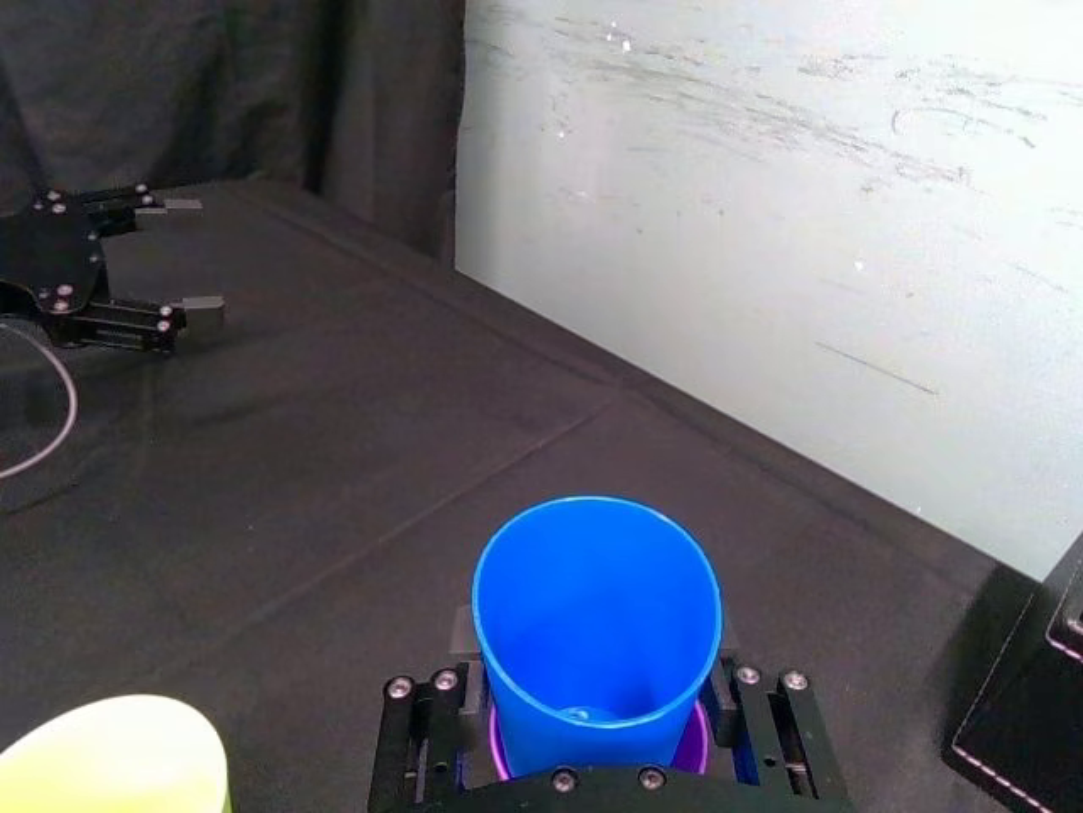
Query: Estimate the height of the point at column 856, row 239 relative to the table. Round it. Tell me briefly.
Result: It's 0.06 meters up.
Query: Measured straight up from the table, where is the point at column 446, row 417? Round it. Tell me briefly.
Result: Its height is 0.00 meters.
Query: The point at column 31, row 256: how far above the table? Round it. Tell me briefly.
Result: It's 0.12 meters up.
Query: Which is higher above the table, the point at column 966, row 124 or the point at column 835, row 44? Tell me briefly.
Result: The point at column 835, row 44 is higher.
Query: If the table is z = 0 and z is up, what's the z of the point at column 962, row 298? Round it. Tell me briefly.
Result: It's 0.04 meters up.
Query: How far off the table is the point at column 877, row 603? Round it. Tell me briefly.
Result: It's 0.00 meters up.
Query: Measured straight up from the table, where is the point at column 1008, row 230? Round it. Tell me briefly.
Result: It's 0.11 meters up.
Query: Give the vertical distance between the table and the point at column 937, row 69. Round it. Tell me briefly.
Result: It's 0.21 meters up.
